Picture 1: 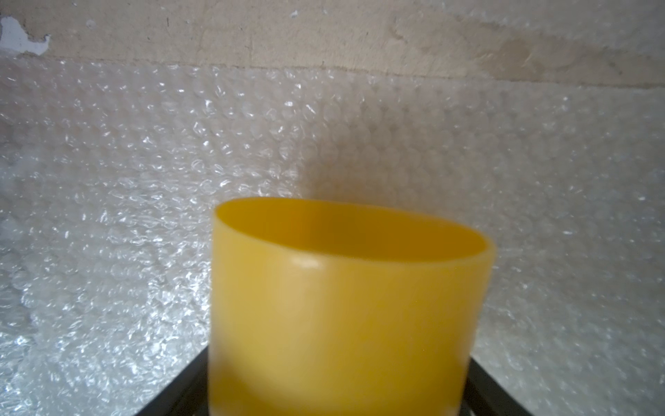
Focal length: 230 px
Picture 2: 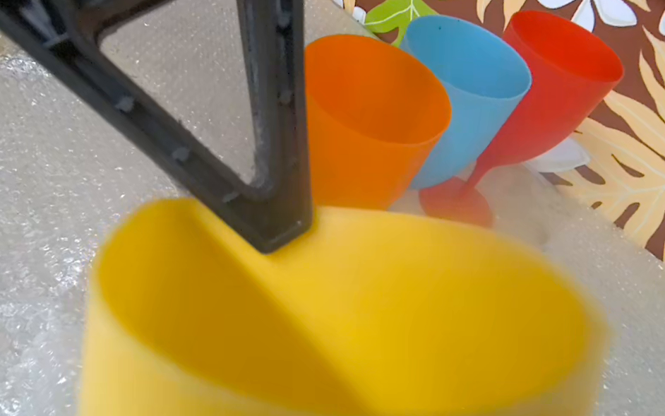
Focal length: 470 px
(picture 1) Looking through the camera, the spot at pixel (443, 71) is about 0.118 meters away.
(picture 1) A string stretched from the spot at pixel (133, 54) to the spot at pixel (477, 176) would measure 0.190 meters.
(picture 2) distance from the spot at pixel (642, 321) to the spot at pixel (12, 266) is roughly 0.513 meters
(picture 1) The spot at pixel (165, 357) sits 0.133 meters from the camera.
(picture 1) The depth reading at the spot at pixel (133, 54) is 0.124 meters.
